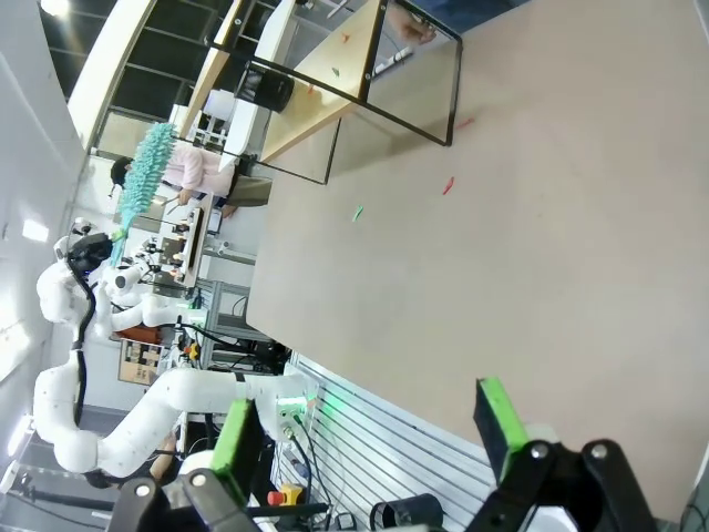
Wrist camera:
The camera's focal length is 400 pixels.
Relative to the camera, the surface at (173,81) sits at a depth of 17.4 feet.
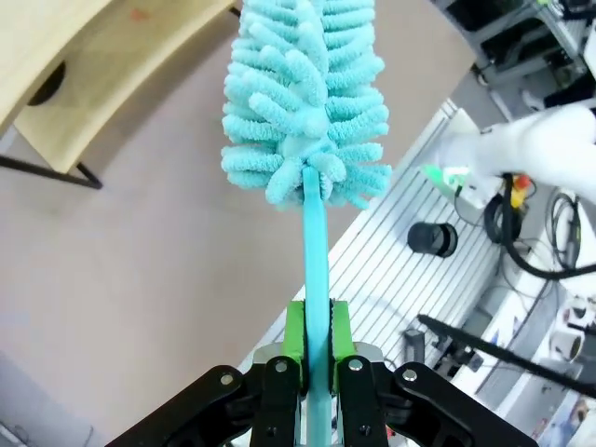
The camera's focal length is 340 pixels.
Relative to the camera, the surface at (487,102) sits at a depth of 5.8 feet.
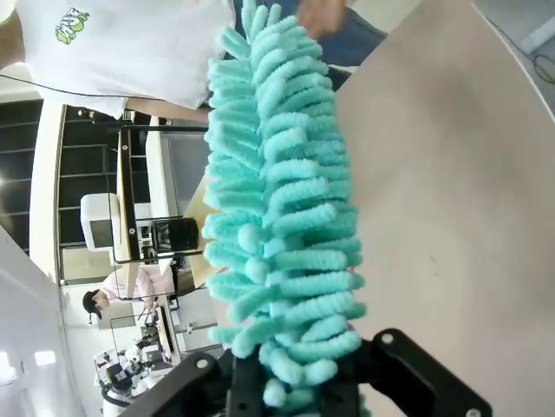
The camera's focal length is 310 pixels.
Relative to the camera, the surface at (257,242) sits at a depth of 0.3 feet.
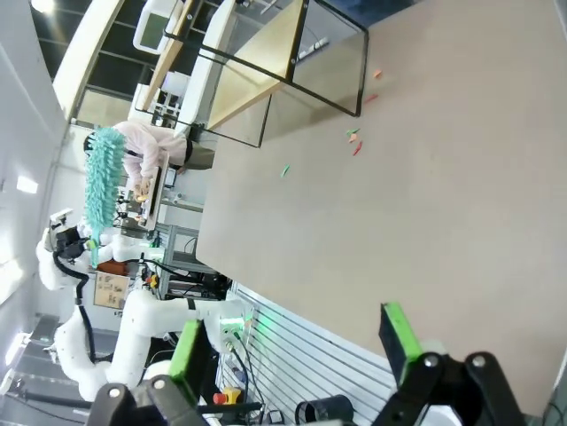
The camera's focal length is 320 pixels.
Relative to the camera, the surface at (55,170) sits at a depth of 15.6 feet.
